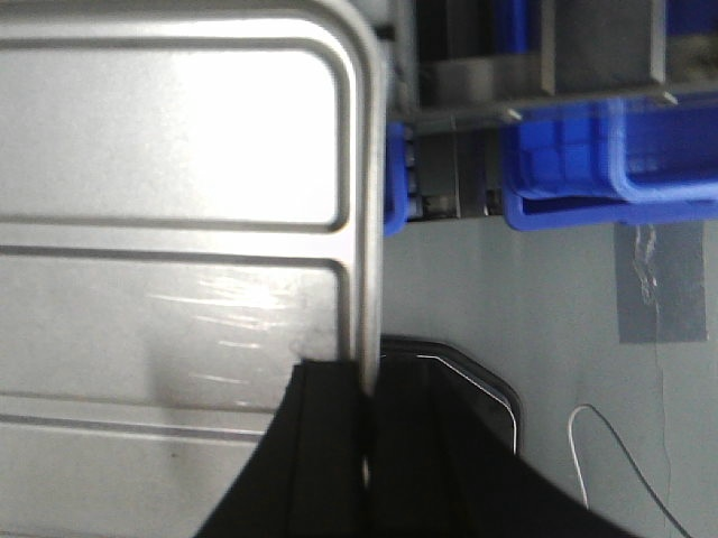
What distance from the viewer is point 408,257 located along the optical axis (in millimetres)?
1019

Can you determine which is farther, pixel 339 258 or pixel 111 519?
pixel 111 519

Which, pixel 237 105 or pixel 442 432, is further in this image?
pixel 237 105

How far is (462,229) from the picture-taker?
3.287 feet

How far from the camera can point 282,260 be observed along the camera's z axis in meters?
0.130

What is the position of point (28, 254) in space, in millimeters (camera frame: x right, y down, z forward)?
(-82, 1, 139)

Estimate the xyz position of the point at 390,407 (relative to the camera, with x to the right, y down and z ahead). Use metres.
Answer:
(0.006, 0.027, 0.096)

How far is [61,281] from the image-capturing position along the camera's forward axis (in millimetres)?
138

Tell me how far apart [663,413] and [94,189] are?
108.2 cm

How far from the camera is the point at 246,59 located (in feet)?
0.399

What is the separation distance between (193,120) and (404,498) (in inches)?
3.53

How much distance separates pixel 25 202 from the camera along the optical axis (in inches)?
5.29

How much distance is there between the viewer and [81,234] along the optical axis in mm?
133

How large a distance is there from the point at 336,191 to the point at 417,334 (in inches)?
36.30

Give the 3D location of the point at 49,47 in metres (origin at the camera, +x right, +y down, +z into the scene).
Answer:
(-0.070, -0.046, 0.127)

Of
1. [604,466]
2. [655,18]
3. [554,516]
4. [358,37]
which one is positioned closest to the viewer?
[554,516]

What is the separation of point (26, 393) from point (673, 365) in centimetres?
108.9

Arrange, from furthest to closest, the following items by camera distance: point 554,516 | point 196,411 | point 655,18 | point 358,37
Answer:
1. point 655,18
2. point 196,411
3. point 358,37
4. point 554,516

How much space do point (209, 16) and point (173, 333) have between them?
75 millimetres

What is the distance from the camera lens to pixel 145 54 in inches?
4.84

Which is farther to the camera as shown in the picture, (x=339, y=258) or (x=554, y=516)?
(x=339, y=258)

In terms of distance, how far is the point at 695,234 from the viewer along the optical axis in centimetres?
103.7

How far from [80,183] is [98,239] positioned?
0.045 ft
